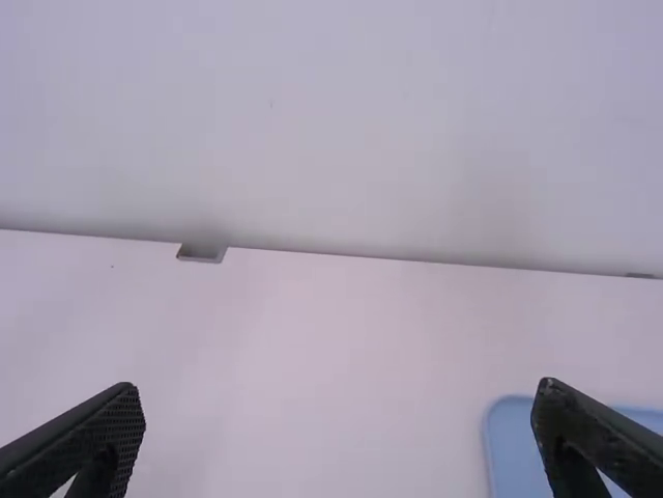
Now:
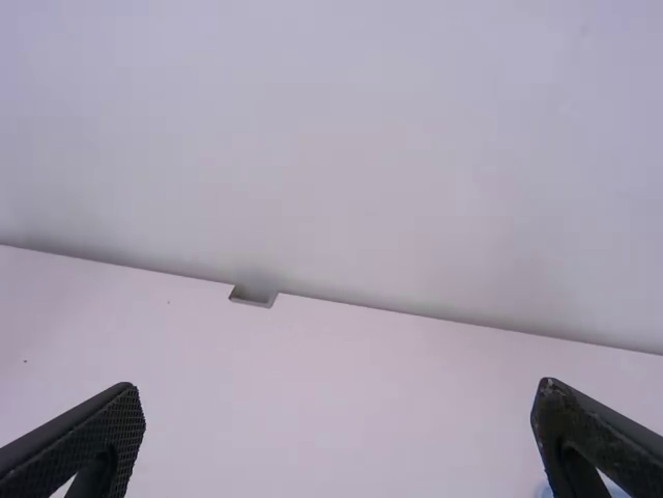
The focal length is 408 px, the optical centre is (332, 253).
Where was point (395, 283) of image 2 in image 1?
[345, 226]
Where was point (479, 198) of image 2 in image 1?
[420, 127]
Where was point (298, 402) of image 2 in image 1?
[254, 352]
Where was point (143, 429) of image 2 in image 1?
on the gripper
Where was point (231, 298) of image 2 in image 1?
[178, 256]
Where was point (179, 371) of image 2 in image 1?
[128, 335]
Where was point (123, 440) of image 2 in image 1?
on the gripper
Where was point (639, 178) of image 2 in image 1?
[577, 93]
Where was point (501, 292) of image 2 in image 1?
[451, 224]
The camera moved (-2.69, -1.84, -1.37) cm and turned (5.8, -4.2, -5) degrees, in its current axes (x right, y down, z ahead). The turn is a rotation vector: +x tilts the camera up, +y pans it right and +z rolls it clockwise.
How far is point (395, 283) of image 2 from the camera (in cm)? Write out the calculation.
Match in image 1: (345, 226)
Lens distortion: small
With the camera's turn undone = (345, 226) rotated by (-5.8, 4.2, 5) degrees = (376, 270)
Parallax in x = 376 - 395 = -19 px
Pixels from centre = 376 - 332 = 44 px
Depth = (focal length · move right - pixels from centre · move ahead) / parallax = (408 · (-2.69) - 44 · (-1.37)) / (-19) = (-1097.52 - (-60.28)) / (-19) = -1037.24 / (-19) = 54.6 cm
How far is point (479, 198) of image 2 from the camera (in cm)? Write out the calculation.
Match in image 1: (420, 127)
Lens distortion: small
With the camera's turn undone = (420, 127) rotated by (-5.8, 4.2, 5) degrees = (458, 178)
Parallax in x = 458 - 479 = -21 px
Pixels from centre = 458 - 332 = 126 px
Depth = (focal length · move right - pixels from centre · move ahead) / parallax = (408 · (-2.69) - 126 · (-1.37)) / (-21) = (-1097.52 - (-172.62)) / (-21) = -924.9 / (-21) = 44.0 cm
